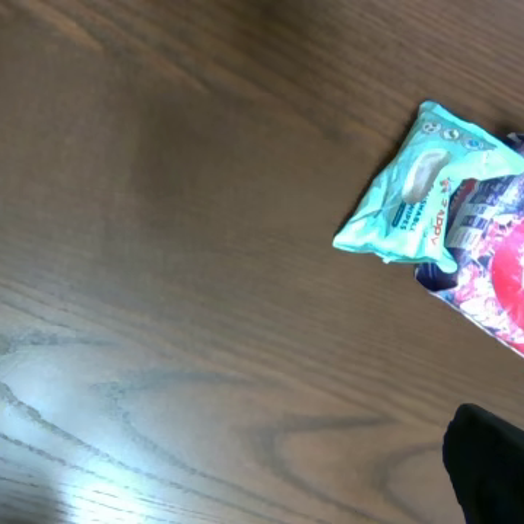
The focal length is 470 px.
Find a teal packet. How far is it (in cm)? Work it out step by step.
Pixel: (450, 153)
Endpoints: (393, 260), (479, 129)
Apparent span = √((479 − 393)² + (260 − 129)²) = 157 px
Real span ≈ 10.5 cm
Distance = focal length × real span / apparent span = 470 × 10.5 / 157 = 31.4 cm
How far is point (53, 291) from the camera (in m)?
0.311
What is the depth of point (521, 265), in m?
0.305
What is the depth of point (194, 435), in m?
0.331
